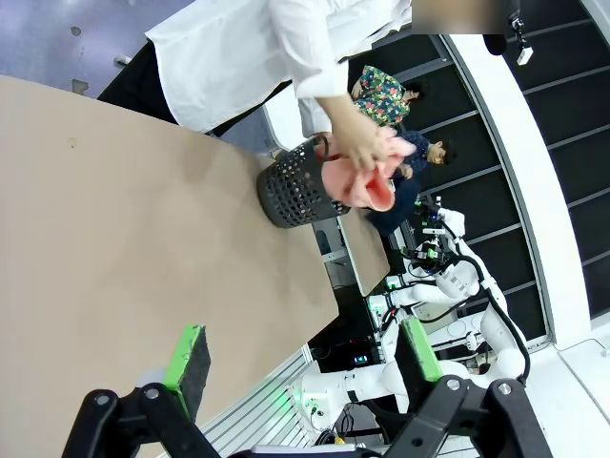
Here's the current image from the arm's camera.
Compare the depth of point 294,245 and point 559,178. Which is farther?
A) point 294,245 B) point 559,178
B)
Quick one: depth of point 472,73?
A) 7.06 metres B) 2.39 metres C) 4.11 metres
C)
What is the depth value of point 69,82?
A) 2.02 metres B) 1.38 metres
B)
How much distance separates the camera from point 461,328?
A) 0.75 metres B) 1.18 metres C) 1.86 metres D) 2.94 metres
D)
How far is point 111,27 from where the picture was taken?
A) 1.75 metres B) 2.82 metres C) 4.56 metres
A)
